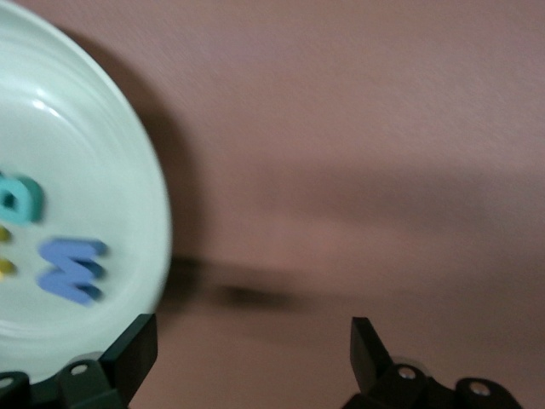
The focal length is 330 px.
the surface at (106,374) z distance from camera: 10.8cm
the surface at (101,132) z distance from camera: 16.9cm
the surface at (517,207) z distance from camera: 17.9cm
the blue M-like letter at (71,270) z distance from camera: 18.1cm
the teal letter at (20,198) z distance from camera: 17.2cm
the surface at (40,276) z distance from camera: 18.4cm
